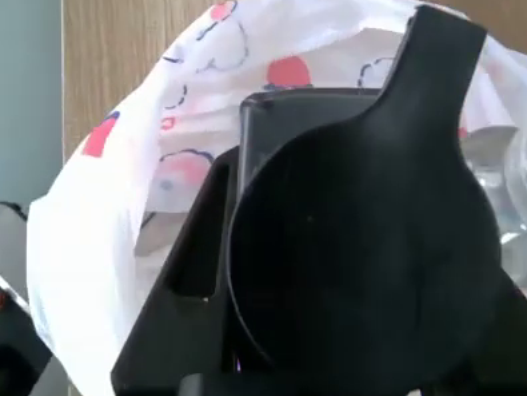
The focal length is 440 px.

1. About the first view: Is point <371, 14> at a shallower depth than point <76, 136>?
yes
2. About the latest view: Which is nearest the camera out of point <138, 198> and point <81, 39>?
point <138, 198>
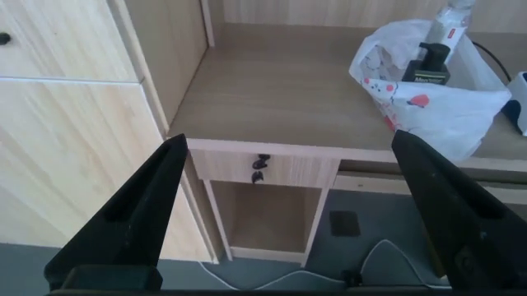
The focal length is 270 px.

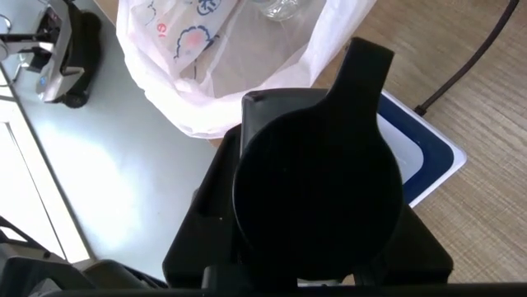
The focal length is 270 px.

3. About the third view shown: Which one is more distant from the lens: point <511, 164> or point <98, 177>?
point <98, 177>
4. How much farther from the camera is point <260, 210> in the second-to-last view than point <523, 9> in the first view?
60.2 centimeters
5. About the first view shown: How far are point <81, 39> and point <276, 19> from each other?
16.4 centimeters
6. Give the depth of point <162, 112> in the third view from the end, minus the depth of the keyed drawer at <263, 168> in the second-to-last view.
-26.3 centimeters
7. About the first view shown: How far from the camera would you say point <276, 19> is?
24.2 centimeters
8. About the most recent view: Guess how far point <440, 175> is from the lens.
16.9 centimeters
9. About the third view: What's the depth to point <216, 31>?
35.8 centimeters
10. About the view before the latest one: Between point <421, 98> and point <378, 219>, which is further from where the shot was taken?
point <378, 219>
